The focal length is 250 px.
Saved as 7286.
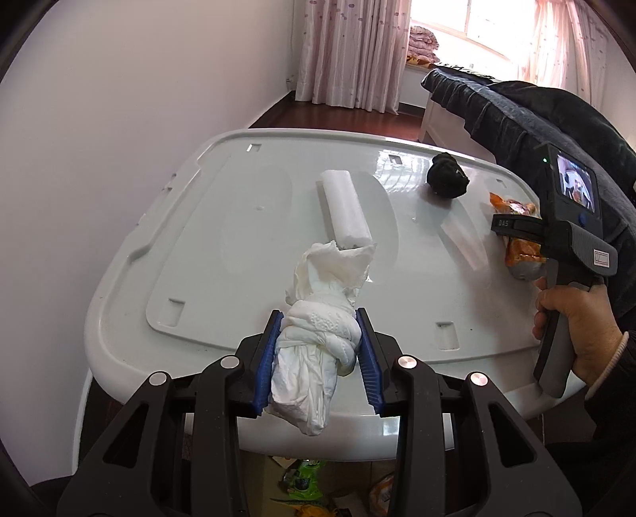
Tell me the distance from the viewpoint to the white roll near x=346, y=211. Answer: 9.6 in
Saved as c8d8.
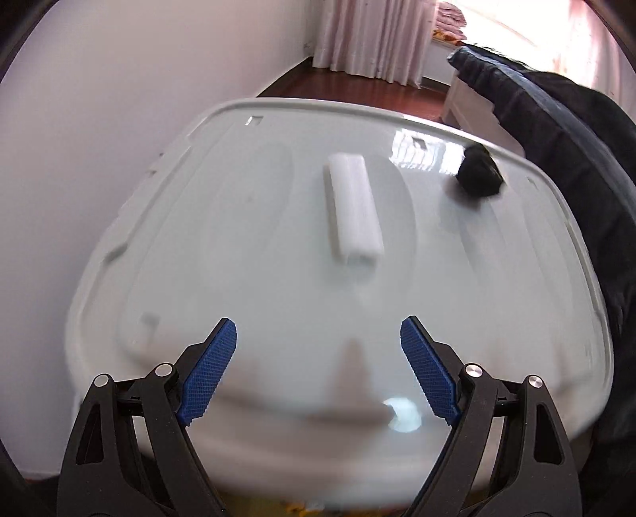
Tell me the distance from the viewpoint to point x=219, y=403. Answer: 4.6 in
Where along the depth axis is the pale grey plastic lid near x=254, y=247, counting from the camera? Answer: 6.9 in
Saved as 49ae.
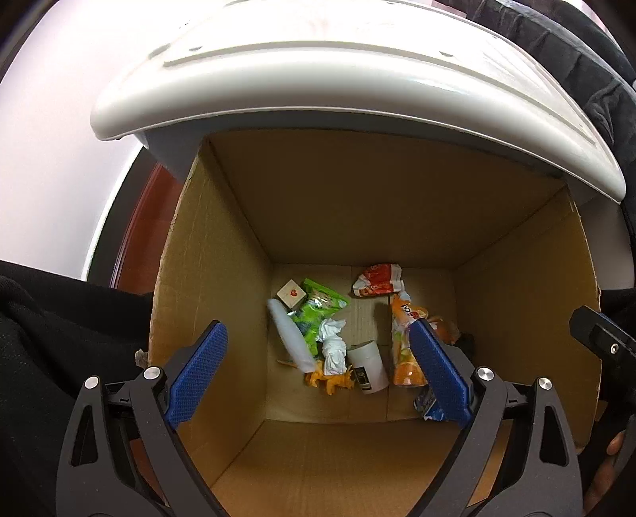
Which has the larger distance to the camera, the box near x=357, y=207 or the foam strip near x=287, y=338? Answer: the foam strip
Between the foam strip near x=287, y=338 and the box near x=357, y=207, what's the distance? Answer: 8.6 in
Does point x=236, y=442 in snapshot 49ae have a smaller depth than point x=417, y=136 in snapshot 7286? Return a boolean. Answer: true
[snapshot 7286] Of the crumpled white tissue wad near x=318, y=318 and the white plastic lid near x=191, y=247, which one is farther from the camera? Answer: the white plastic lid
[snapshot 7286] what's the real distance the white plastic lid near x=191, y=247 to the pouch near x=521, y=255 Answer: 13.7 in
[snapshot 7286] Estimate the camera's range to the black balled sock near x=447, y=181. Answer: 9.8 in
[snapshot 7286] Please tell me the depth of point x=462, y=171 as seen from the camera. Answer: 10.2 in
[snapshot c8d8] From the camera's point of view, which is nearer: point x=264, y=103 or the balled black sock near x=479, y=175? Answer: the balled black sock near x=479, y=175
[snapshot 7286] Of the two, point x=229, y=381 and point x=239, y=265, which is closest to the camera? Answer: point x=229, y=381
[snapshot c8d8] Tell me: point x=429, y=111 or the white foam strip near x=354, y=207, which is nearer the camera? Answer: the white foam strip near x=354, y=207
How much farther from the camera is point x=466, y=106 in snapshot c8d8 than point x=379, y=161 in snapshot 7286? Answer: 17.8 in
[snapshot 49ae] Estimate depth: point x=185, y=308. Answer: 6.3 in
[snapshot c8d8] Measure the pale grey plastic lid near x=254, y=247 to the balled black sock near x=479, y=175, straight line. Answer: 8.3 in
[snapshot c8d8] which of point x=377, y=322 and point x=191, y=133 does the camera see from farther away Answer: point x=191, y=133
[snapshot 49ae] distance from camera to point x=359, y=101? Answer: 4.5 in
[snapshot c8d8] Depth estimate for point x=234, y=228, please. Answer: 7.2 in
